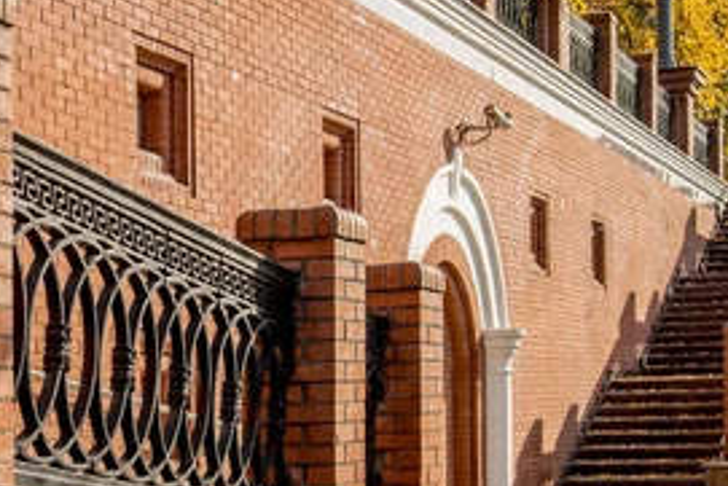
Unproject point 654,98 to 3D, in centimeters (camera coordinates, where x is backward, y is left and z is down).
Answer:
(-2293, -410, -205)

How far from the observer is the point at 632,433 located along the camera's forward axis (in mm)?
18842

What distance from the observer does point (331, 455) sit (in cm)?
609

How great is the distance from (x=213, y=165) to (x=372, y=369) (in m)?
3.18

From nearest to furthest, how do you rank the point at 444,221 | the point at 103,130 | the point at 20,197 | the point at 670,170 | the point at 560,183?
the point at 20,197
the point at 103,130
the point at 444,221
the point at 560,183
the point at 670,170

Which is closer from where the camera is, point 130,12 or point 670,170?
point 130,12

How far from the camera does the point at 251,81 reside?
34.1ft

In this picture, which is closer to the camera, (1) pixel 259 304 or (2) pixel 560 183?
(1) pixel 259 304

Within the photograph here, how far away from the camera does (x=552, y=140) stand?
1755 centimetres

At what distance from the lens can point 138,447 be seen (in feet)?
16.0

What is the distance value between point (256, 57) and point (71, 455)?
6.16m

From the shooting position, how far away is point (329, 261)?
612 cm

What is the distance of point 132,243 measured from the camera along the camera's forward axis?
16.1 ft

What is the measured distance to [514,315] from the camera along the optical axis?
53.0 ft

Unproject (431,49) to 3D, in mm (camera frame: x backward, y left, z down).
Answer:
(-13863, -574, -1652)

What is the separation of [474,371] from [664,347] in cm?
759

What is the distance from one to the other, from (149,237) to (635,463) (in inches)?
545

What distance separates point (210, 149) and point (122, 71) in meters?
1.21

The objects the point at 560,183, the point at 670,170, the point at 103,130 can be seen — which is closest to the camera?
the point at 103,130

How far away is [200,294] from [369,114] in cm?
728

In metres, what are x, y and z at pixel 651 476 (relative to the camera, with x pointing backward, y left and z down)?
(-17.83, -3.18, 2.59)

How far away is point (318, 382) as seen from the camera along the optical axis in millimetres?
6093

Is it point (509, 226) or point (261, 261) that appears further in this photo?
point (509, 226)
